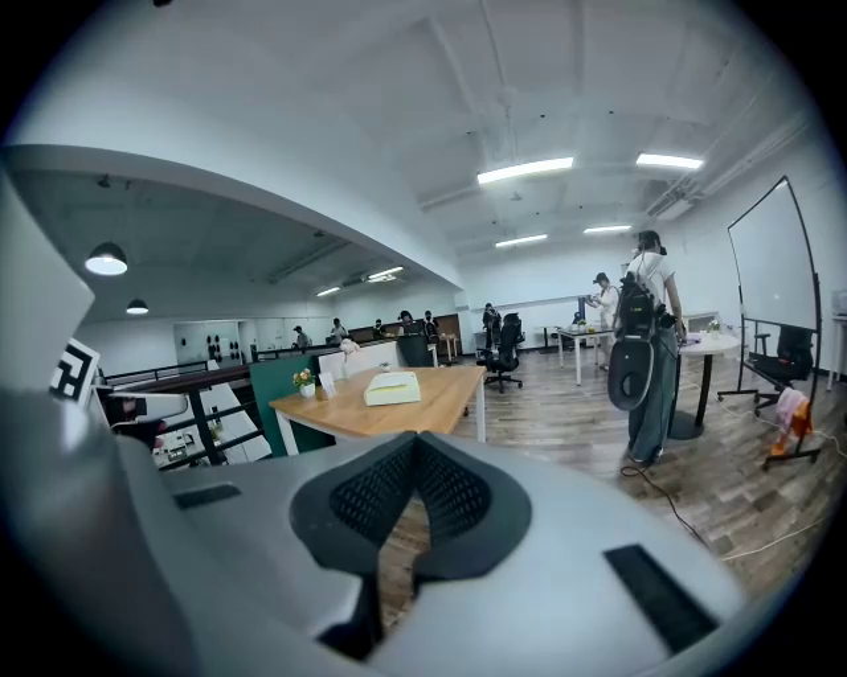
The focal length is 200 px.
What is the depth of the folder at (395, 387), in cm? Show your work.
Physical size ≈ 23.5 cm
Endpoints: (366, 390), (419, 385)
Apparent size = √((419 - 366)² + (390 - 385)²) = 53 px
Depth = focal length × physical size / apparent size = 200 × 23.5 / 53 = 88.7 cm
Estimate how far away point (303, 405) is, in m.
0.89
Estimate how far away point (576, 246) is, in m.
4.50
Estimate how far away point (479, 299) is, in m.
5.78
